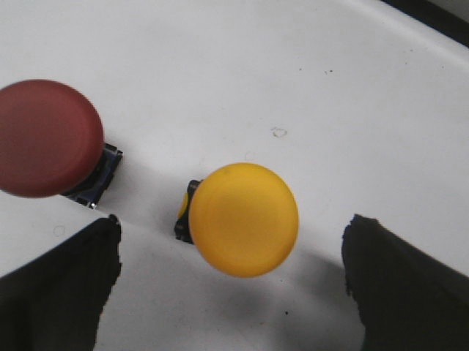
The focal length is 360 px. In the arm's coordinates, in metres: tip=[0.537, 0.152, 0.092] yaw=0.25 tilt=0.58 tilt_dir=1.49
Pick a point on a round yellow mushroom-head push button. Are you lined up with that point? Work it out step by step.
Round yellow mushroom-head push button: pixel (243, 220)
Going straight down, the gripper lands at: (231, 262)
Gap right in the picture: about 0.003 m
Gap up in the picture: about 0.014 m
Picture right, in the arm's axes = (cos(yaw), sin(yaw)) = (cos(0.25), sin(0.25)) = (0.969, 0.247)
Picture up, in the arm's axes = (-sin(yaw), cos(yaw)) = (-0.247, 0.969)
Move = gap right * picture right + gap up * picture up = 0.003 * (0.969, 0.247) + 0.014 * (-0.247, 0.969) = (-0.001, 0.014) m
New position = tip + move = (0.537, 0.152) + (-0.001, 0.014) = (0.536, 0.166) m
Length of the move = sqrt((-0.001)^2 + 0.014^2) = 0.014 m
Lined up (within 0.02 m)? 0.014 < 0.02, so yes
